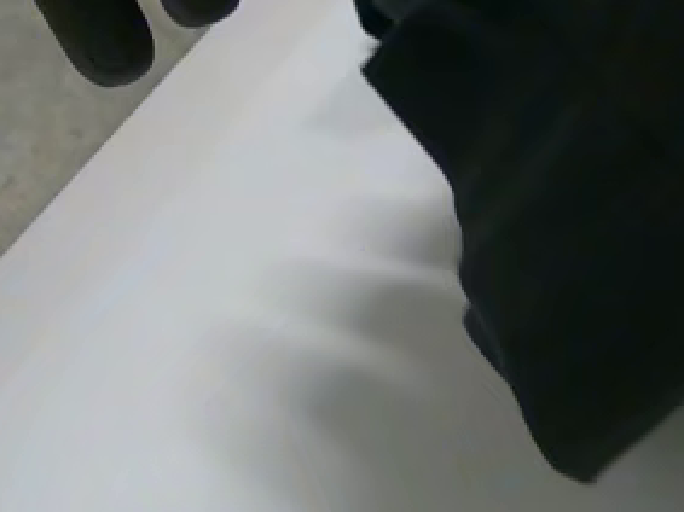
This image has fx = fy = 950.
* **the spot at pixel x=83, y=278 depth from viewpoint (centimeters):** 45.5
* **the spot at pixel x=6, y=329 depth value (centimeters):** 46.4
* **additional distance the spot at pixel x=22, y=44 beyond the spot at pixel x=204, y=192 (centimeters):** 8.1
